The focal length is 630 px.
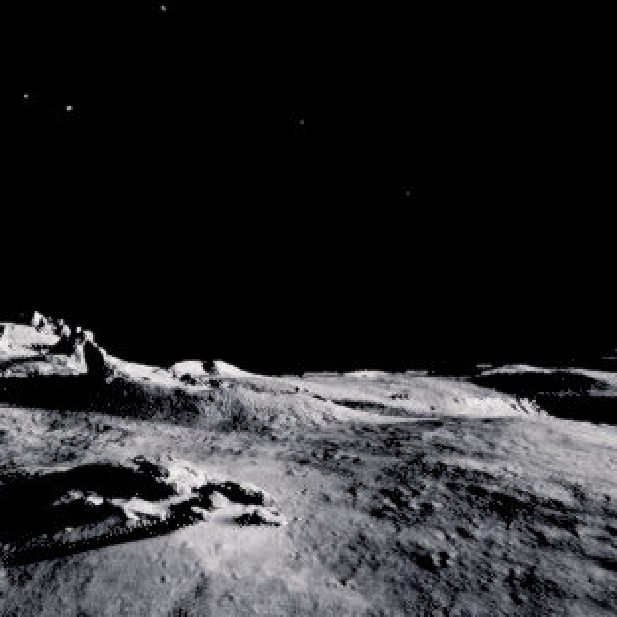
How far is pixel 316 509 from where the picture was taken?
1916 centimetres

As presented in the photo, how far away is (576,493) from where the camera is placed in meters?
19.9

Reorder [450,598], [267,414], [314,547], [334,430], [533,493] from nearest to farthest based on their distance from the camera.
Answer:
[450,598], [314,547], [533,493], [334,430], [267,414]

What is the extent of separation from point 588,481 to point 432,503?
682 centimetres

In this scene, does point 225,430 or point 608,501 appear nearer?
point 608,501

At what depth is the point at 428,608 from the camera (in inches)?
477

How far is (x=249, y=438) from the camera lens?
37.9m

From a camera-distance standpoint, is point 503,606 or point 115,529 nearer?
point 503,606

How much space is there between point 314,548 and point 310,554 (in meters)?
0.45

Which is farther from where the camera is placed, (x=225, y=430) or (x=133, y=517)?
(x=225, y=430)

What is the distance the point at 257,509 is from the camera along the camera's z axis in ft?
58.9

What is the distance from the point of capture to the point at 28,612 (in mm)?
12732

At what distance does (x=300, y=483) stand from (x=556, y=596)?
11.8 metres

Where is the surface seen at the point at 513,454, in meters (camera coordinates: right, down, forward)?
(9.36, 6.74, 27.20)

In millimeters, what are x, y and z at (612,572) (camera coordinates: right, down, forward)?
(6949, 6059, 13054)

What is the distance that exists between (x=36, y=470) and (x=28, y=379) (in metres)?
40.6

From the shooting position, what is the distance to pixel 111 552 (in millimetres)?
15030

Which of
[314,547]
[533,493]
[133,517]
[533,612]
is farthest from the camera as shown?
[533,493]

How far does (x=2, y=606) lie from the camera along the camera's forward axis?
13.0 meters

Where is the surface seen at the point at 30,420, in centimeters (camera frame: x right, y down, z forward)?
(-1862, 805, 4407)

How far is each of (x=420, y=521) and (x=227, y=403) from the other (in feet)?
105

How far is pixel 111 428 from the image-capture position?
41.8 metres

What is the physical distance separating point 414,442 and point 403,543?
569 inches
